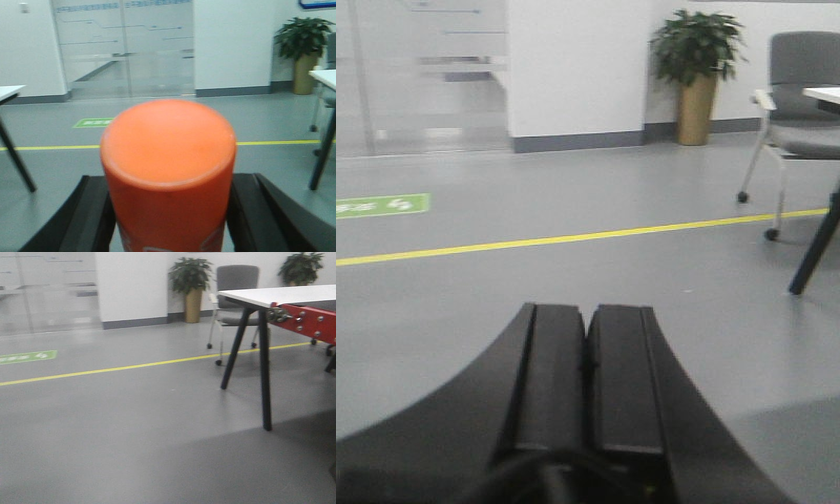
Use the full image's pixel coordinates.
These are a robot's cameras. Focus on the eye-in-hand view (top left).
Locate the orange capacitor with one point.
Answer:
[168,171]

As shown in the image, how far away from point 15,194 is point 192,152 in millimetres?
2135

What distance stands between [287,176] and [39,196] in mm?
1599

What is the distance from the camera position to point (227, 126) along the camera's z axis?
9.4 cm

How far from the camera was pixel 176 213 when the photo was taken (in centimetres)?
8.1

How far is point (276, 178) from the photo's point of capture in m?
1.846

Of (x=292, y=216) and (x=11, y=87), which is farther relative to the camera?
(x=11, y=87)

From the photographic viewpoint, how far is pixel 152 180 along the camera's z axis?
0.078 metres

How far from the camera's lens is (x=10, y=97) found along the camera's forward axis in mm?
1650

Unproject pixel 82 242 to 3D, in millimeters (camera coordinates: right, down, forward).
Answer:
(-23, 32, 79)

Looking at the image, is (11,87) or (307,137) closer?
(11,87)

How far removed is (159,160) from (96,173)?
2235mm

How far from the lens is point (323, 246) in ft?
0.221

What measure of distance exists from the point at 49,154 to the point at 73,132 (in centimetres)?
38.8

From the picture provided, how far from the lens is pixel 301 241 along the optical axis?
0.237 ft

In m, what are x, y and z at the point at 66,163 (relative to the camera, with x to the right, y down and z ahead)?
(-0.813, 0.295, 2.291)

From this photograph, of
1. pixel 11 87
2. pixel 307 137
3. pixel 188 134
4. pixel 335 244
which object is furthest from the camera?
pixel 307 137

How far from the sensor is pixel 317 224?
0.250ft
